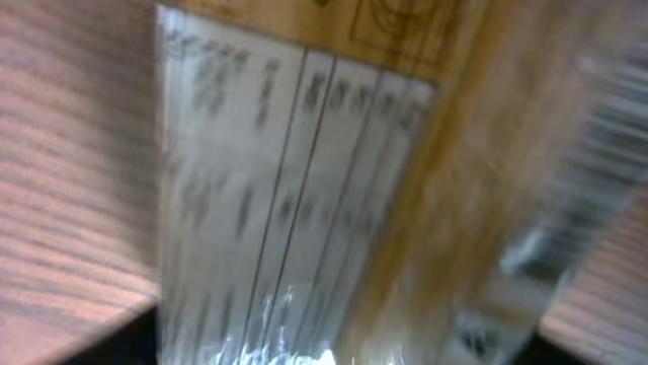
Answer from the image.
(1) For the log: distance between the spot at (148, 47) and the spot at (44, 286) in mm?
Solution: 78 mm
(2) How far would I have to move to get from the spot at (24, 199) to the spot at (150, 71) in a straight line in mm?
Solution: 49 mm
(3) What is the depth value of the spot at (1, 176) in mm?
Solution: 80 mm
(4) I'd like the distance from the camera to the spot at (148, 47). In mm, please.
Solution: 68 mm
